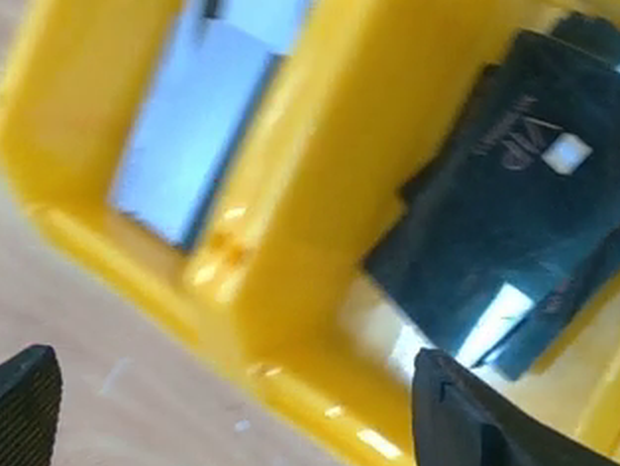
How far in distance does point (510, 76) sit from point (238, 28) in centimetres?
10.8

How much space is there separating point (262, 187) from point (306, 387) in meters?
0.073

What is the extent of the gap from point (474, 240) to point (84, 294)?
0.191 metres

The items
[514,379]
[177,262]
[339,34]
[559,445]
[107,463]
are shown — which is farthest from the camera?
[107,463]

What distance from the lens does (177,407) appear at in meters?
0.360

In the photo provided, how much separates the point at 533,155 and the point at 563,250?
0.105 ft

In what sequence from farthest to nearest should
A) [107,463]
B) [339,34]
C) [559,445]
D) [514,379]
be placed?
[107,463]
[514,379]
[339,34]
[559,445]

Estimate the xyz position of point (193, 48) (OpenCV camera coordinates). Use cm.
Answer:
(-4.7, -7.3, 34.0)

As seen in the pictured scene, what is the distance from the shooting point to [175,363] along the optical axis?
36.2cm

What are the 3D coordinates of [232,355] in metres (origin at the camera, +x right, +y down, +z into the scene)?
(-0.026, 0.041, 0.283)

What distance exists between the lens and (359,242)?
0.303 metres

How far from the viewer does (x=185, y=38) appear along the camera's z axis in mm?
343

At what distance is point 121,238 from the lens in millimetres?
333

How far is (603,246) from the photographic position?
10.55 inches

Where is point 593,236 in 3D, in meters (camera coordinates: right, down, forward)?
(0.087, 0.001, 0.268)

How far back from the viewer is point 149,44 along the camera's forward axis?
347 millimetres

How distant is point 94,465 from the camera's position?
380mm

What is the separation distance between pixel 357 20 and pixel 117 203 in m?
0.155

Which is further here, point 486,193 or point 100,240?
point 100,240

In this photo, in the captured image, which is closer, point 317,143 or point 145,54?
point 317,143

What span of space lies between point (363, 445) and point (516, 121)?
0.115 metres

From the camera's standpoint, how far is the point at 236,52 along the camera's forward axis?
33.0cm

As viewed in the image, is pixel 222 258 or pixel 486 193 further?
pixel 486 193
